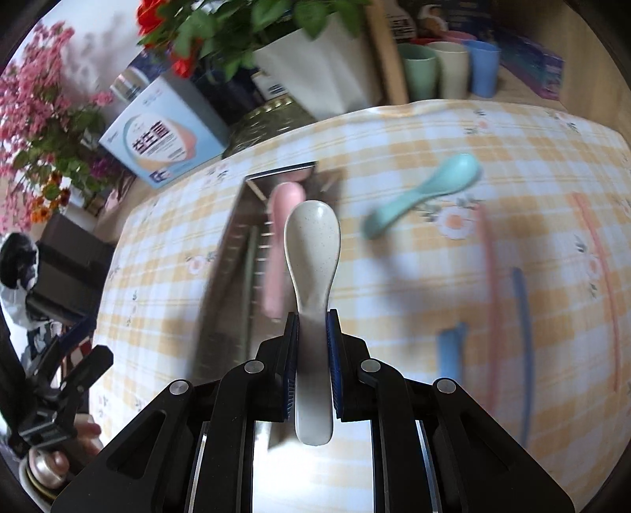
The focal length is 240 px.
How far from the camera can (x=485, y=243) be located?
0.178 meters

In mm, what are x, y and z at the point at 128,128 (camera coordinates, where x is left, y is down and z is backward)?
(401, -295, -361)

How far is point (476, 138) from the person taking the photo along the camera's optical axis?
22.5cm

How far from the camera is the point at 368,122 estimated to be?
0.942 ft

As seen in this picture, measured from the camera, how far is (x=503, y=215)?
179mm

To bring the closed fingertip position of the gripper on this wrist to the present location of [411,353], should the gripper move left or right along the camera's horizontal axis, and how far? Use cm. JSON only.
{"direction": "right", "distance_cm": 7.6}

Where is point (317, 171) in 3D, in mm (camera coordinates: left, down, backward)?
(-8, -113, -290)

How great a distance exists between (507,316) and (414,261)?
0.322ft

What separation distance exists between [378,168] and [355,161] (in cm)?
3.2

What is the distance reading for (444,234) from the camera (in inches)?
7.75

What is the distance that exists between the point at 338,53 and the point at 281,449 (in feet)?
1.415

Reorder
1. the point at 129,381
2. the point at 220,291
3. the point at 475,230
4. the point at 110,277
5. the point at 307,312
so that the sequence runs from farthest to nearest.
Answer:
the point at 110,277 → the point at 129,381 → the point at 220,291 → the point at 475,230 → the point at 307,312

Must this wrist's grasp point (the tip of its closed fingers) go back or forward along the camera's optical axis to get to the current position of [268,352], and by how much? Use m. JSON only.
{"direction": "back", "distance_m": 0.042}

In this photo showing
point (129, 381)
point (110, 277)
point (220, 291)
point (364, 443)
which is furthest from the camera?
point (110, 277)

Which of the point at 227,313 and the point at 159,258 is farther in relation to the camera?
the point at 159,258

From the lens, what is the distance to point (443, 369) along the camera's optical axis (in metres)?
0.142

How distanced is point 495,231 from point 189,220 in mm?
410

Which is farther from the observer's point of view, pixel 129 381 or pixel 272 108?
pixel 272 108

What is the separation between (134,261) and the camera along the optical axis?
390mm

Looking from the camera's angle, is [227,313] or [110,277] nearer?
[227,313]

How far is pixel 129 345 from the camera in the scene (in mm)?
297

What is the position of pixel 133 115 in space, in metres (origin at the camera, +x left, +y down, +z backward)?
(0.371, -0.307, -0.336)

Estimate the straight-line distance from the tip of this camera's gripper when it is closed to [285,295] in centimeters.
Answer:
10.3

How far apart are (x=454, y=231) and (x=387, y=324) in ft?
0.346

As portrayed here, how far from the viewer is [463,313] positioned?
0.537 feet

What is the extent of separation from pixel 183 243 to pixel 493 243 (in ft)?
1.286

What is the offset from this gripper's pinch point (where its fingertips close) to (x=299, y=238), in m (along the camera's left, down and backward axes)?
(0.008, -0.051, -0.016)
